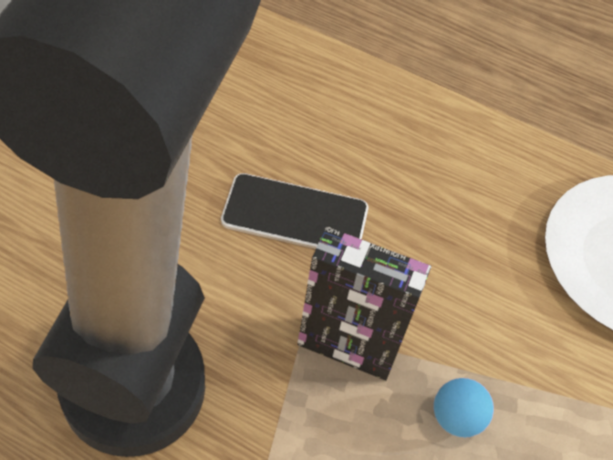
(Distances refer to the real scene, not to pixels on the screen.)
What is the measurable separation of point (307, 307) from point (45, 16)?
49.1 centimetres

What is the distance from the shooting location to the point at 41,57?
36.8 cm

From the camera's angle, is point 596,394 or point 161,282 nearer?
point 161,282

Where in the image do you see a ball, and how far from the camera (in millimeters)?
(463, 407), 808 millimeters

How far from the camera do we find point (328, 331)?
83.7 cm

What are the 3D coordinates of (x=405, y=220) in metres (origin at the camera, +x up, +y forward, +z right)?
(0.011, 0.987, 0.114)

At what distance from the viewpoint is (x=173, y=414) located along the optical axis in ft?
2.625

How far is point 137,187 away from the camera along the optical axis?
1.401ft

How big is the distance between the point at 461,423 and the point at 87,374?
0.354m

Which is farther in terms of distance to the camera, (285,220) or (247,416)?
(285,220)

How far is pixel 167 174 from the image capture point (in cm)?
40.9

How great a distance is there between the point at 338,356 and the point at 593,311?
0.918 feet

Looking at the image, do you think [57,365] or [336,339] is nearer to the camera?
[57,365]

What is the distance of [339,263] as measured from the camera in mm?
739

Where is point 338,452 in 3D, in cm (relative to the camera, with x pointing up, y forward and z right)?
(-21.6, 83.0, 3.1)

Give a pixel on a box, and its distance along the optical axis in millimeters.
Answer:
(359, 302), 770 millimeters

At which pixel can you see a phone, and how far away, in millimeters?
(290, 211), 971 millimeters

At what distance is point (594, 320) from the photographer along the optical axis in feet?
3.067

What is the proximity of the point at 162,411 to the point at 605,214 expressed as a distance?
0.559 metres

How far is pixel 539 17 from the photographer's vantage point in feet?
6.932
